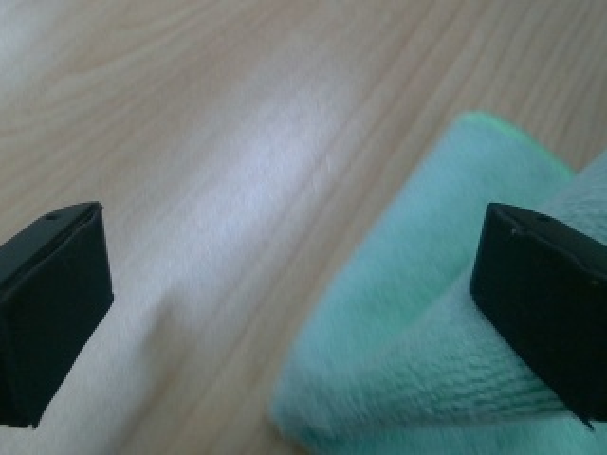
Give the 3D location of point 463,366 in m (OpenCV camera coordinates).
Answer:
(0.034, 0.030, 0.091)

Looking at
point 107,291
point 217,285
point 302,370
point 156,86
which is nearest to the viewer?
point 107,291

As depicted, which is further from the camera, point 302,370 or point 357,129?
point 357,129

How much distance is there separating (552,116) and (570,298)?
0.138 meters

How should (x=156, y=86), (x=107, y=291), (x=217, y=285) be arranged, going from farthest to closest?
1. (x=156, y=86)
2. (x=217, y=285)
3. (x=107, y=291)

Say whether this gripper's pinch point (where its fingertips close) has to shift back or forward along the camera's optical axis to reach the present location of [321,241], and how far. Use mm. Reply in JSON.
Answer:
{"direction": "forward", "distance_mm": 34}

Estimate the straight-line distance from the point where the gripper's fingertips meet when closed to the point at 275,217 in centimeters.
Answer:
3.7

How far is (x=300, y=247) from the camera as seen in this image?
14.5cm

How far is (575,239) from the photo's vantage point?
78 millimetres

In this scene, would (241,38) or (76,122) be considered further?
(241,38)

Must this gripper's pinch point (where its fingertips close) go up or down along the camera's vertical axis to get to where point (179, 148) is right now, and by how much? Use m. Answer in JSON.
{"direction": "up", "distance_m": 0.036}

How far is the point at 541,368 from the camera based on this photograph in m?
0.079

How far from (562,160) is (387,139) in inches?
2.83

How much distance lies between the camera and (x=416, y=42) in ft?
0.608

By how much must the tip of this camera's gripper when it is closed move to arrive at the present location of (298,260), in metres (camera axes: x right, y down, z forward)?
(-0.002, 0.005, 0.030)

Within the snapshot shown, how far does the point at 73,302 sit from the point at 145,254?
2.46 inches

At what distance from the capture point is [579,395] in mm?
72

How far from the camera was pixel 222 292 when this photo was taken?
0.444 feet

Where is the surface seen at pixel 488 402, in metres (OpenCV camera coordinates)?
(0.038, 0.037, 0.089)

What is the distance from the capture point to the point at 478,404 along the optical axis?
0.296 ft

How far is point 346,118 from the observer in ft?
0.545

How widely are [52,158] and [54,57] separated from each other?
46 millimetres

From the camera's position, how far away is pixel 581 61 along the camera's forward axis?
196 mm

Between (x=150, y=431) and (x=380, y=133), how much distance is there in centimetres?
13.3

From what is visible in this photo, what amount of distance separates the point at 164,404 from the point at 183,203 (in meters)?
0.066

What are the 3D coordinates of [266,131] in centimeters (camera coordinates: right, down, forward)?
(-1.5, -3.7, 15.8)
